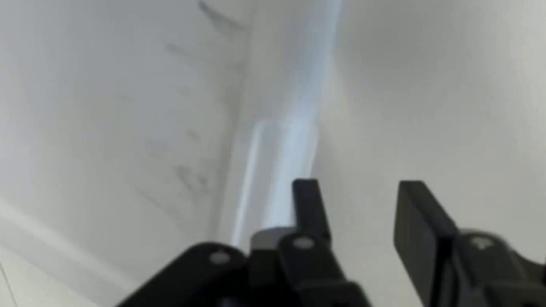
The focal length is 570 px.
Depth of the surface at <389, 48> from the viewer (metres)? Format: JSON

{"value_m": 0.310}

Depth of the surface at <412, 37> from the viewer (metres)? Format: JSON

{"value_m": 0.304}

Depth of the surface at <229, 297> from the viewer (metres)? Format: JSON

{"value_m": 0.115}

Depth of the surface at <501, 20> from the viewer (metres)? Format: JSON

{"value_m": 0.283}

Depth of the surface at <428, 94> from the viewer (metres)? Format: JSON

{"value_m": 0.305}

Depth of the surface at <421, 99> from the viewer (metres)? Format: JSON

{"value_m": 0.307}

